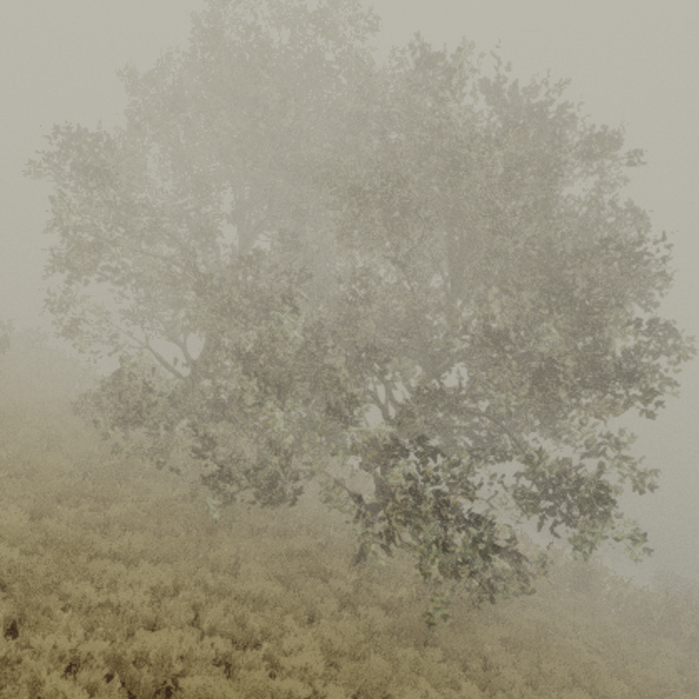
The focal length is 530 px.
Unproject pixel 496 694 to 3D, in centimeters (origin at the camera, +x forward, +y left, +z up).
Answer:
(928, -249, -595)

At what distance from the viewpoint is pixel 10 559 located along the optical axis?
7.33 m

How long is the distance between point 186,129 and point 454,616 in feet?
54.0

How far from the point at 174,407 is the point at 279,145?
305 inches

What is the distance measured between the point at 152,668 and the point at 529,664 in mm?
8711

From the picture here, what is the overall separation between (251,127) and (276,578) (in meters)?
11.8

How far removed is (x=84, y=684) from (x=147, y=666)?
0.94m

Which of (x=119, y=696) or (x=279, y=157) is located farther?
(x=279, y=157)

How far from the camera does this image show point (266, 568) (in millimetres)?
10699

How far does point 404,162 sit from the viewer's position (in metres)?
12.7

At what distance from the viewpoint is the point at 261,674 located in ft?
22.5

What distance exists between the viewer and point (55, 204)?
14.0 m

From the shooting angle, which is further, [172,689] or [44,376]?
[44,376]

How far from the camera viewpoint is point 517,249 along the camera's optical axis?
11.7 metres

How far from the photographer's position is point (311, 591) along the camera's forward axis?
10.3 m

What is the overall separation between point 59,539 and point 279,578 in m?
4.59

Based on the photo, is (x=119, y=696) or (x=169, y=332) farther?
(x=169, y=332)

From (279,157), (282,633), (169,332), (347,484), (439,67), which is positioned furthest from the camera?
(347,484)

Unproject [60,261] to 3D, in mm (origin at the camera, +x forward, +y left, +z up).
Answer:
(14396, 8110, 2477)

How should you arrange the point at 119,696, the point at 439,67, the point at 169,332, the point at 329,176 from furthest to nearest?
the point at 169,332 > the point at 329,176 > the point at 439,67 > the point at 119,696

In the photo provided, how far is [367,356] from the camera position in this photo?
38.7 ft

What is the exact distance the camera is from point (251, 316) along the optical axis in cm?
1434

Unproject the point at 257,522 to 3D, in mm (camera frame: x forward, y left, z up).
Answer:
(13867, 2470, -4591)
